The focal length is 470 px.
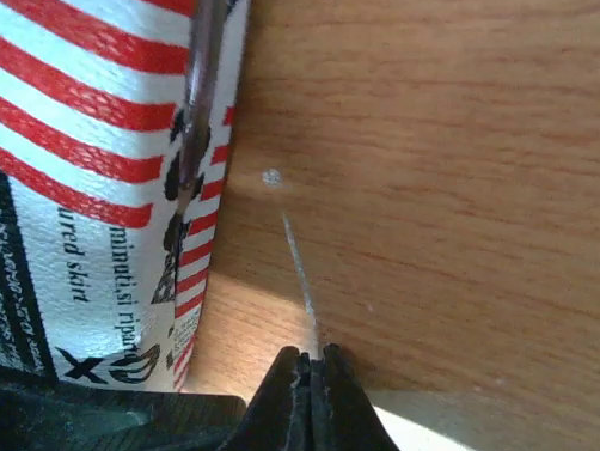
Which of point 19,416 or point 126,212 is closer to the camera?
point 126,212

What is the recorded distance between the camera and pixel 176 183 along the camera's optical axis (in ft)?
0.24

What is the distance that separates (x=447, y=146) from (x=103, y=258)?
2.14 inches

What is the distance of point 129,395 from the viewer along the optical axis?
0.281ft

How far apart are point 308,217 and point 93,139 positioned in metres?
0.04

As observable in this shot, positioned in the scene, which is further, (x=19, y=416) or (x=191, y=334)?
(x=191, y=334)

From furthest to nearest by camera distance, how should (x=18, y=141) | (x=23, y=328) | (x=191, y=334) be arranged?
1. (x=191, y=334)
2. (x=23, y=328)
3. (x=18, y=141)

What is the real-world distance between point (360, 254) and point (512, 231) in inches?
1.05

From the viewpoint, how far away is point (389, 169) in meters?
0.07

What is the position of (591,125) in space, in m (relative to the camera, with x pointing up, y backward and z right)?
(0.012, -0.054, 0.034)

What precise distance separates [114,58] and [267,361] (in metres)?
0.08

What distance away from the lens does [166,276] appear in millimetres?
86

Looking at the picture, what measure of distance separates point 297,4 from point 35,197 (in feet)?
0.16

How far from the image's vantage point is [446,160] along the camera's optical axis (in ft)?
0.22

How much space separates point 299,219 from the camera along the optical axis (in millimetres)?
90

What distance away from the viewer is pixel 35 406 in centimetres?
8.8

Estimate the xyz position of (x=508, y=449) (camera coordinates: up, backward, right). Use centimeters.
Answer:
(-3.7, -7.8, 3.4)

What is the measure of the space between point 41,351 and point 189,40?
0.211 ft

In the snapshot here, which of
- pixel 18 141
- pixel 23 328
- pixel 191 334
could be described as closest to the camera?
pixel 18 141

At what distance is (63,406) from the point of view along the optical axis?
0.09 m

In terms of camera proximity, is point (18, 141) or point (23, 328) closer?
point (18, 141)

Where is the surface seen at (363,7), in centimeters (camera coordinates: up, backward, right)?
(3.2, -6.6, 0.9)

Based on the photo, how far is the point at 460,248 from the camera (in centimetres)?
7.0
